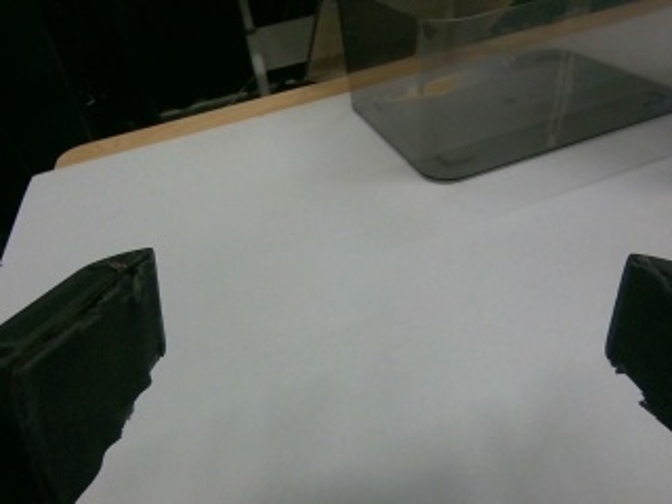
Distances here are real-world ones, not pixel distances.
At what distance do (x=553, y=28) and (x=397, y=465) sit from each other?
0.241 metres

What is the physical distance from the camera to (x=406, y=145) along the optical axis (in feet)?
1.026

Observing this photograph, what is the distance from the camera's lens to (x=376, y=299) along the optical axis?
0.226 m

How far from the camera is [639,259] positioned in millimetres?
81

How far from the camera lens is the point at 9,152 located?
1.270m

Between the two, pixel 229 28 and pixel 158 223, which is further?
pixel 229 28

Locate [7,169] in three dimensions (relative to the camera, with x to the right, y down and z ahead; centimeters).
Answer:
(-93.1, -23.5, 129.5)

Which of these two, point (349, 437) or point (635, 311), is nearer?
point (635, 311)

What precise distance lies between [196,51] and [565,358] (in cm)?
168.2

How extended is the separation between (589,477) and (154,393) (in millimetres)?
174

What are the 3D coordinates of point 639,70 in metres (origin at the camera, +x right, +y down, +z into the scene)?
(0.195, -0.117, 0.288)

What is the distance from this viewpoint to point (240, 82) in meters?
1.689

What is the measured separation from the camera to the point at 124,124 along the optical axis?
62.41 inches

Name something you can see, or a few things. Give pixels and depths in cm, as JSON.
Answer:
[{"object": "bin", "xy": [536, 103], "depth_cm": 27.7}]

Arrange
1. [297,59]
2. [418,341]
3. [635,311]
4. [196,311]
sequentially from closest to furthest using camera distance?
1. [635,311]
2. [418,341]
3. [196,311]
4. [297,59]

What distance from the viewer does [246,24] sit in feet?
5.120

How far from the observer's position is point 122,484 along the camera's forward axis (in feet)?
0.565

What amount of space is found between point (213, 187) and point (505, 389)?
9.43 inches
